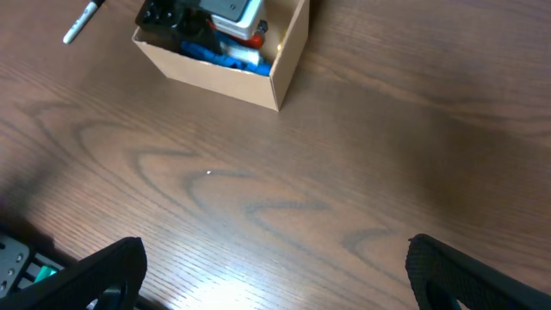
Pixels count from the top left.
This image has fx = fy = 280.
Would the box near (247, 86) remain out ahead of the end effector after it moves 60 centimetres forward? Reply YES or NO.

NO.

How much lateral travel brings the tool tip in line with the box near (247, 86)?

3.4 centimetres to the left.

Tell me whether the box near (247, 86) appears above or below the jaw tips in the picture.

Above.

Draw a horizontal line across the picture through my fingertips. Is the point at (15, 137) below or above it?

Above.

